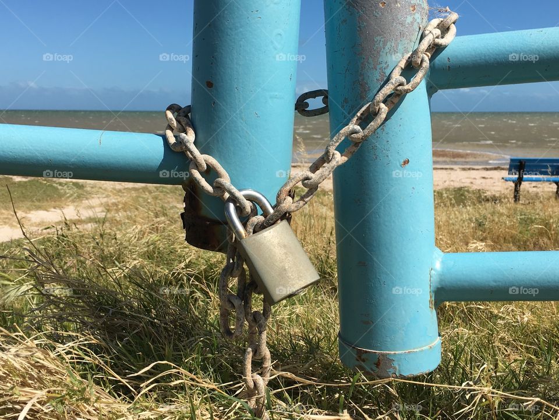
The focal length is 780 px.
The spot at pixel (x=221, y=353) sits 783 mm from the camera.
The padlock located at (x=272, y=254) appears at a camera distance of 578 mm.
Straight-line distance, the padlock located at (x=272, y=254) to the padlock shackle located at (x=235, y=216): 39 mm.
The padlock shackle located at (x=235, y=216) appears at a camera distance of 581 mm.
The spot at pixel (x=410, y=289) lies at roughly 643 mm from the camera.
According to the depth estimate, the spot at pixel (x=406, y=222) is 632 mm from the camera.
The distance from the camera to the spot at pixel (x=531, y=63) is 592 mm.
